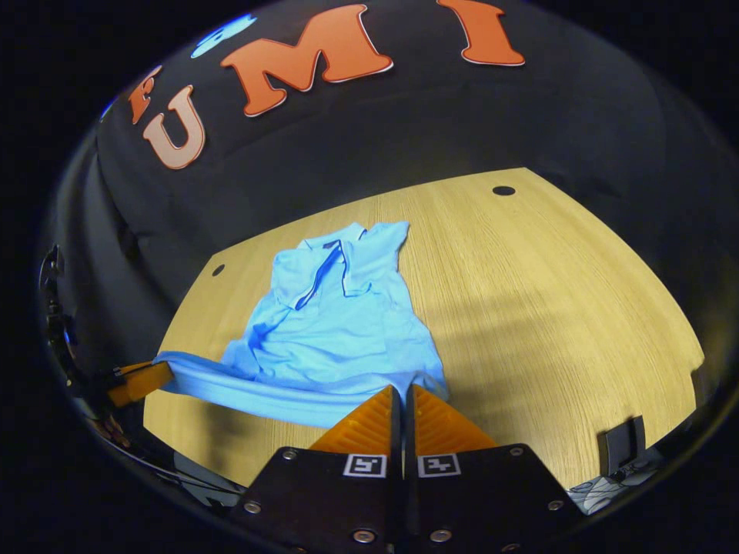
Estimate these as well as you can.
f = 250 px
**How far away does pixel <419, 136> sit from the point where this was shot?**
I'd say 48.4 cm.

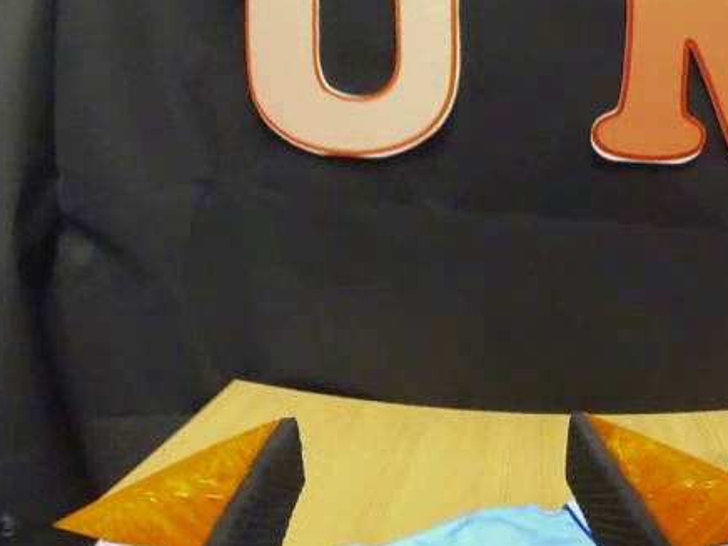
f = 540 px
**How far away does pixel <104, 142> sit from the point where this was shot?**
I'd say 75.1 cm.

